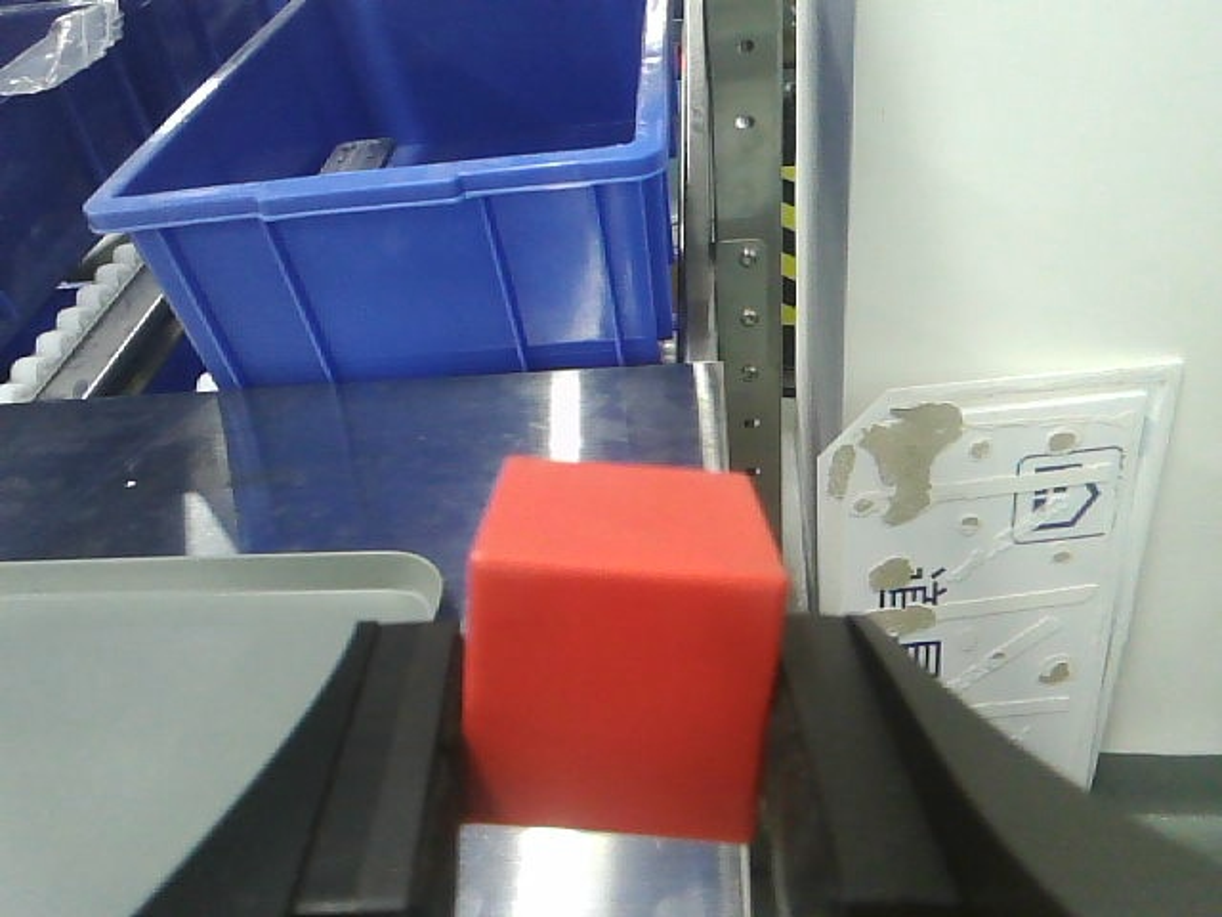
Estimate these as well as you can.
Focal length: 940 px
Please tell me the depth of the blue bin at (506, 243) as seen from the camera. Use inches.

22.3 in

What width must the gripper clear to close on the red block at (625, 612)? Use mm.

33 mm

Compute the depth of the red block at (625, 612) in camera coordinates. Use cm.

9.8 cm

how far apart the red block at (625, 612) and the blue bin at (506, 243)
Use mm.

490 mm

